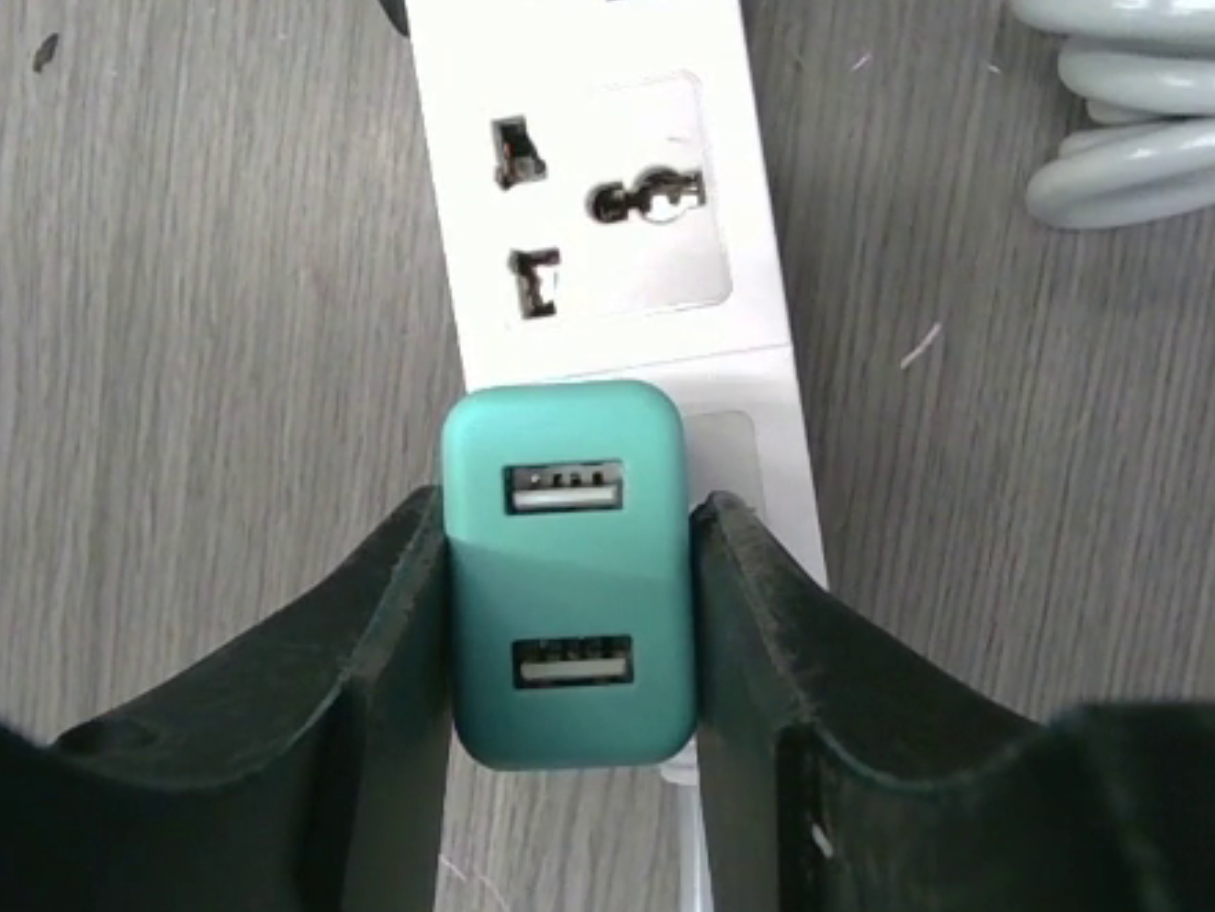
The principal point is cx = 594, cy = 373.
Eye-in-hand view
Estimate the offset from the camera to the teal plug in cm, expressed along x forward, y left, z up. (12.4, 0.3, -1.1)
